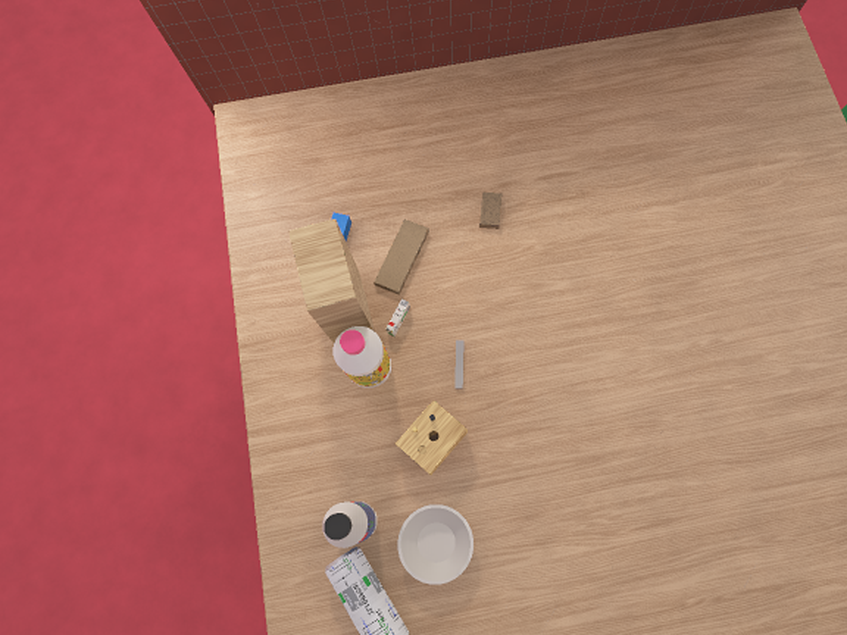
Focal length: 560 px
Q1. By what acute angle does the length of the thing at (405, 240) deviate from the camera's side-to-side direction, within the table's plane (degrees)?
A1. 66

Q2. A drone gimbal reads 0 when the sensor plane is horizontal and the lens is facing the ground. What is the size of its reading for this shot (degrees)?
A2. 18

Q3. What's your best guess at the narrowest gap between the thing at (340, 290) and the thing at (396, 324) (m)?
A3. 0.017

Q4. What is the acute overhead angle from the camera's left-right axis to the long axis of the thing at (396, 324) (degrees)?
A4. 64

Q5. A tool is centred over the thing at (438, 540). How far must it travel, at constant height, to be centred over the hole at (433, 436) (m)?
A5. 0.141

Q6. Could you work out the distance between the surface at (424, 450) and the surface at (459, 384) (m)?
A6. 0.115

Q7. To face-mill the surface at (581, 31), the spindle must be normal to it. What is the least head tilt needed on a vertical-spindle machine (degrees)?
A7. 90

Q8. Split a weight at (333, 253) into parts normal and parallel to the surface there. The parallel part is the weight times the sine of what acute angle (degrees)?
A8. 0

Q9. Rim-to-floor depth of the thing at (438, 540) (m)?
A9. 0.024

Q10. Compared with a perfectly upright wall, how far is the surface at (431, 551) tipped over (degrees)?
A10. 89

